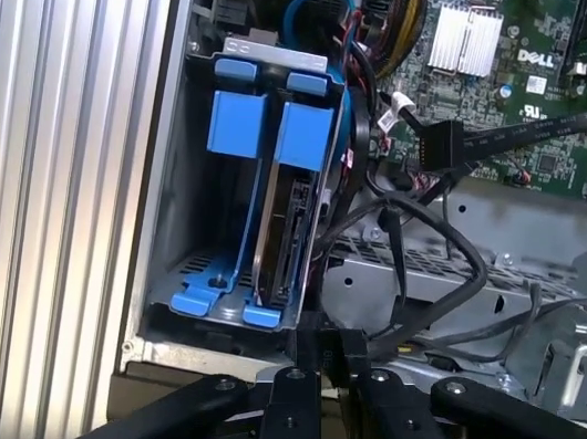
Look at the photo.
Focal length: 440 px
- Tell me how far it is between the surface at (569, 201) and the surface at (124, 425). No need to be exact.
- Roughly 35 centimeters
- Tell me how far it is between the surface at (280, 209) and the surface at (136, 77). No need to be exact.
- Roughly 21 centimeters
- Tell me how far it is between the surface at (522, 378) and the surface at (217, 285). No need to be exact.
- Roughly 17 centimeters
